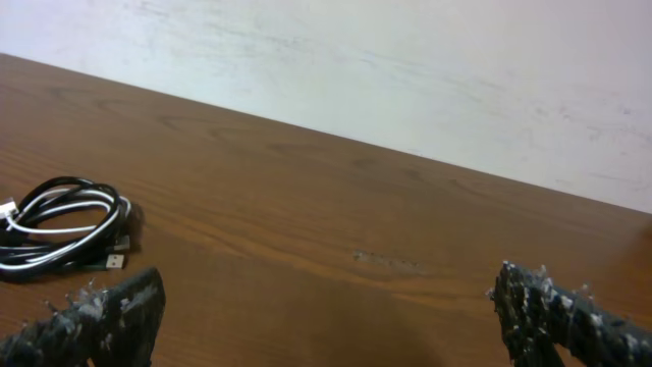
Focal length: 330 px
Determine whether pixel 389,130 is positioned farther from the camera than pixel 378,221. (yes/no)
yes
Determine whether pixel 165,236 is positioned farther from the camera than pixel 542,208. (yes/no)
no
Determine whether pixel 568,94 is positioned farther from the camera than pixel 130,95. (yes/no)
no
Give me the range from the camera to pixel 452,121. (Unit: centimeters) Round it. Number only.
56
I want to know how far pixel 568,94 is from pixel 165,236. (Unit: centimeters) Round it. Number only.
60
If I drew a straight line from pixel 378,221 to pixel 389,130, how long would it be? (Unit: centimeters) Round it. Number only.
23
